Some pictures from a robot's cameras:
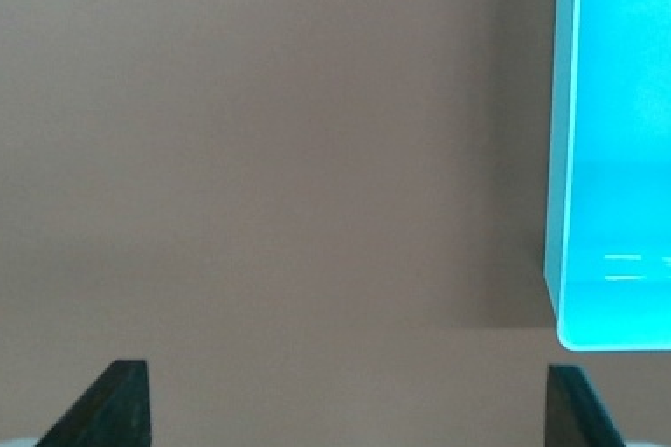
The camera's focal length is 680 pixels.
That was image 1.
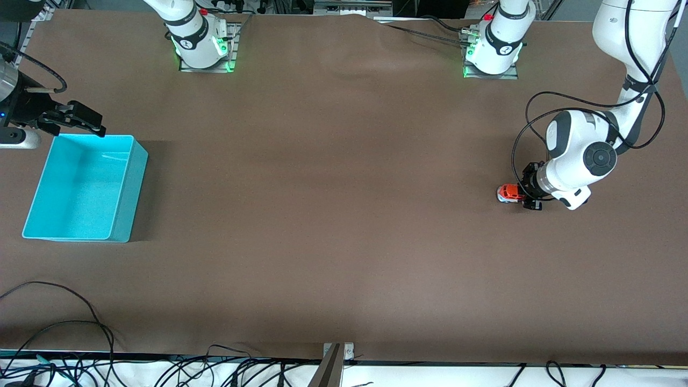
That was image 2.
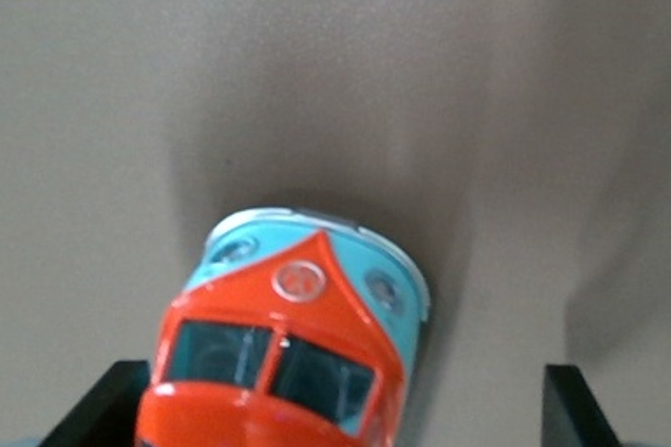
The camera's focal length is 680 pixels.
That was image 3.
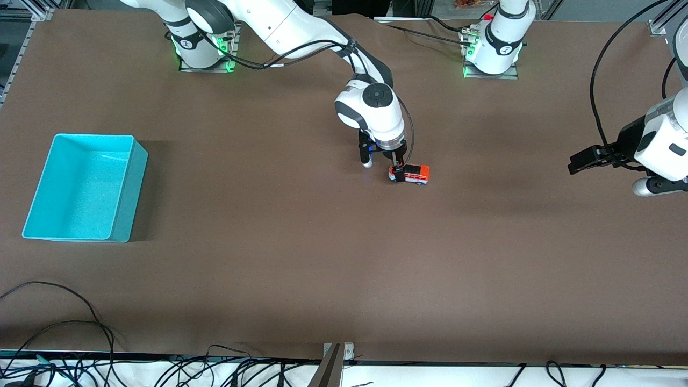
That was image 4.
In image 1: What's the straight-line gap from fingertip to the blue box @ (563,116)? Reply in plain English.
Close to 364 millimeters.
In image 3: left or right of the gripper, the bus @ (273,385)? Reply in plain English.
I'm going with left.
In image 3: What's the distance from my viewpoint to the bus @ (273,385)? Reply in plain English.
I'd estimate 115 millimeters.
